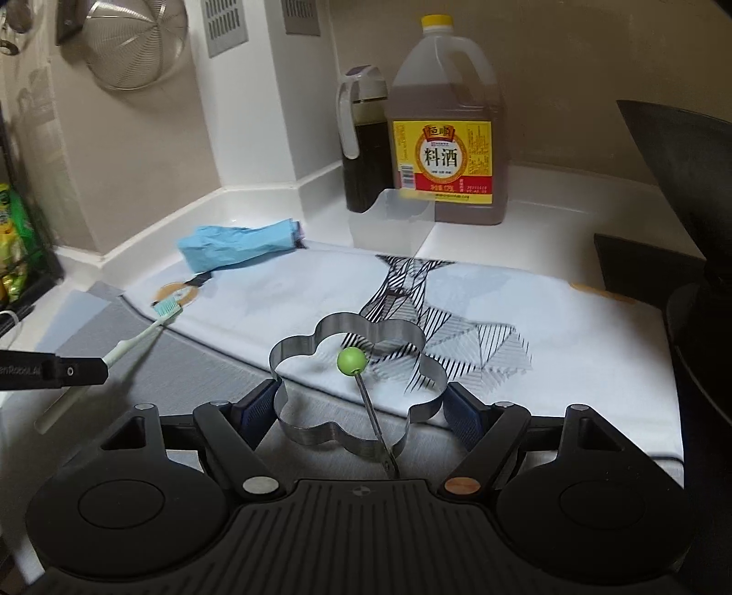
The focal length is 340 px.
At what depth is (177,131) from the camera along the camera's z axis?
372mm

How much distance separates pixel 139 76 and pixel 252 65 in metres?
0.151

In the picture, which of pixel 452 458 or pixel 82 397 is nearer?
pixel 452 458

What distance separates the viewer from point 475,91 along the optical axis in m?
0.305

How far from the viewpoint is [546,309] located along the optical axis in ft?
0.669

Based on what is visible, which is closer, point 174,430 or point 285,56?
point 174,430

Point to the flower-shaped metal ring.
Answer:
(357, 380)

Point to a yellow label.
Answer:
[446, 133]

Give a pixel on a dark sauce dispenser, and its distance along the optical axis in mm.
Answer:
[364, 142], 388 mm

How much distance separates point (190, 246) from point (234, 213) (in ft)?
0.542

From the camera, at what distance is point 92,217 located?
300mm

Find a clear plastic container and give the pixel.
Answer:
[389, 220]

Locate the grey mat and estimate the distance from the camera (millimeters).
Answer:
[220,366], 222 millimeters

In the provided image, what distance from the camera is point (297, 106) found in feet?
1.252

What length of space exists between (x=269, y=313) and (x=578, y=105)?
45.3 cm

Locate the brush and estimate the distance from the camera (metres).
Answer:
[137,339], 0.244 metres

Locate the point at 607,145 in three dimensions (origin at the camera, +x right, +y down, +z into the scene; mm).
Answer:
(327, -224, 343)

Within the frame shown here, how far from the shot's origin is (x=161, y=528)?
0.040 m

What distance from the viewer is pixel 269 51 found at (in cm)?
31.6

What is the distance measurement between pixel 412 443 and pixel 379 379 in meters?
0.050

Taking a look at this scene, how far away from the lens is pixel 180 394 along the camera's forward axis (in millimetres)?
202

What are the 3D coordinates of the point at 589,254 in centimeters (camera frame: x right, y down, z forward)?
(23.9, -5.9, 31.0)

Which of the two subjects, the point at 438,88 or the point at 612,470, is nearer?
the point at 612,470
